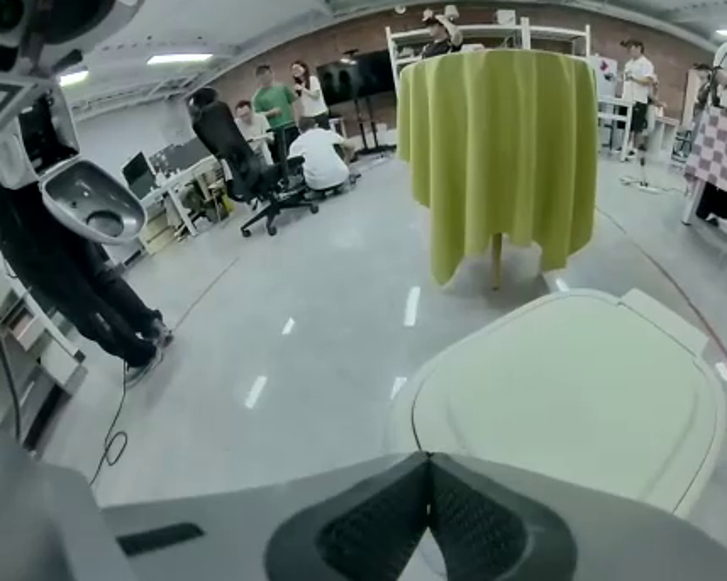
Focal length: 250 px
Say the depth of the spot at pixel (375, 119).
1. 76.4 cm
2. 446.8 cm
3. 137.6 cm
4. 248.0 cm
2
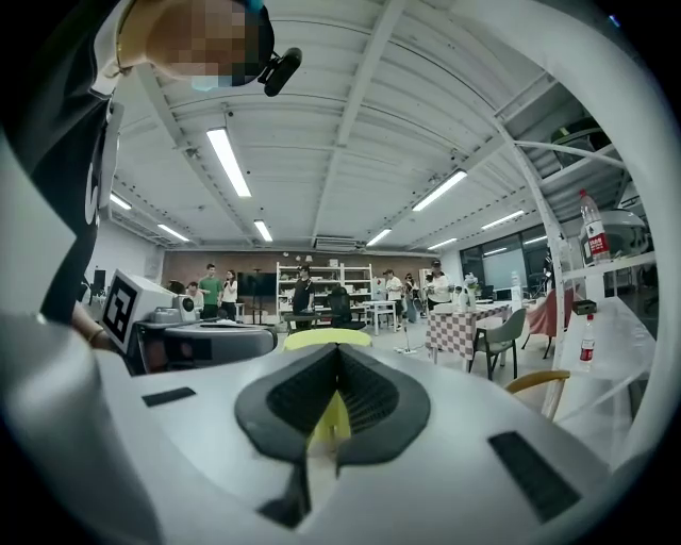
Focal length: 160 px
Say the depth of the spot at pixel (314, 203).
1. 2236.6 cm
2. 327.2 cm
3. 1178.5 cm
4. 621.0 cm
2
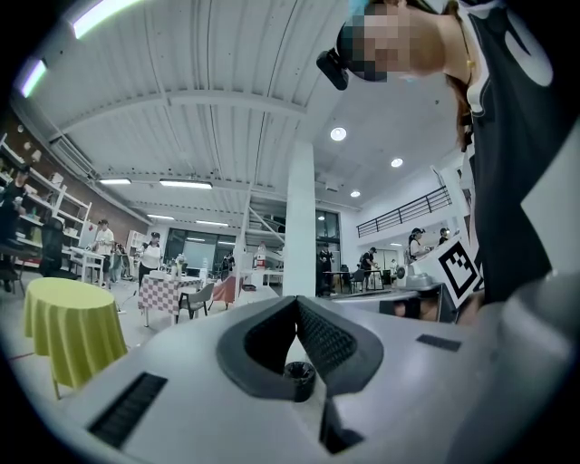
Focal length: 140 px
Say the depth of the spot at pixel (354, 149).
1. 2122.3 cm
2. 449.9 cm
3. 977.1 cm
2
